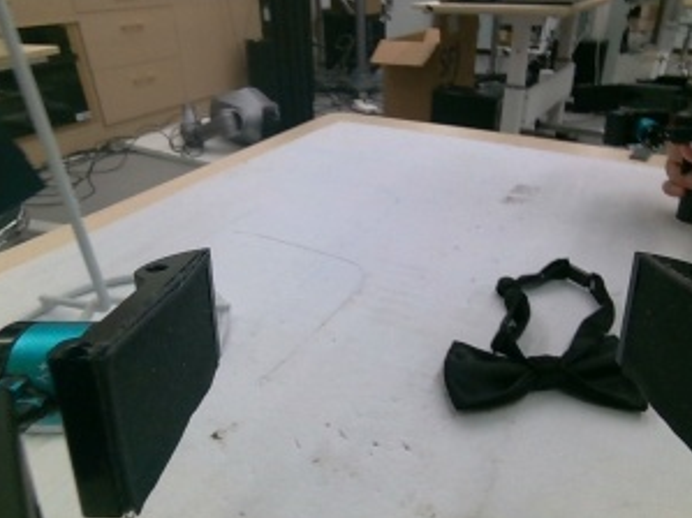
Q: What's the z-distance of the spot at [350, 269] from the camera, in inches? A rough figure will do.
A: about 14 in
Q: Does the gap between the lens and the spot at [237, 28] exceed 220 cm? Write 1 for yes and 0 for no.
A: 1
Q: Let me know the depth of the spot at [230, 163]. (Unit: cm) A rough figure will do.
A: about 62 cm
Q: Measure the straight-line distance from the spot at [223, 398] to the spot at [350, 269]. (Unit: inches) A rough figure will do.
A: about 5 in
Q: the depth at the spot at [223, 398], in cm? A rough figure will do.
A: about 26 cm
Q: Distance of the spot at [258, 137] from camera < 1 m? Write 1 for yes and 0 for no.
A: 0
